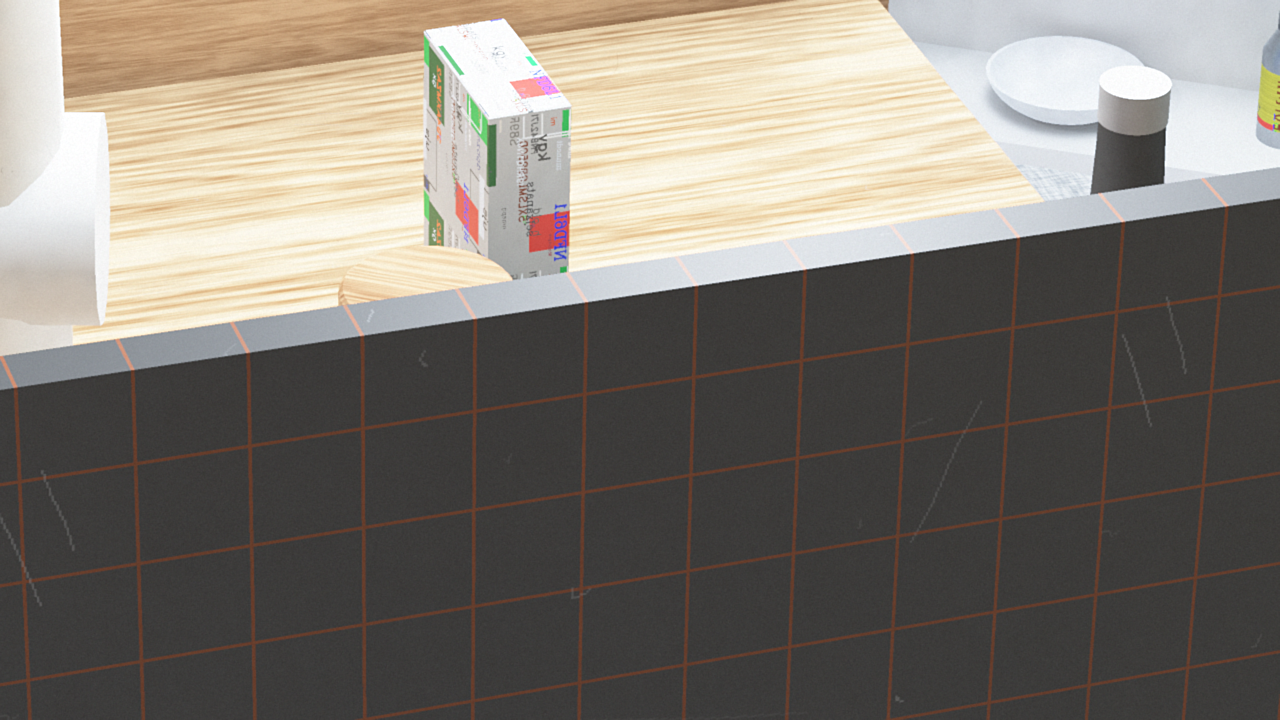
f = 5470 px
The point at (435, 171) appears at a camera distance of 2.61 m.
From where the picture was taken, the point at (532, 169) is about 2.54 m away.
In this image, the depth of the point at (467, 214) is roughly 2.57 m.
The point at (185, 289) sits 2.72 m from the camera.
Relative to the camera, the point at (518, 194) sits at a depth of 2.54 m.
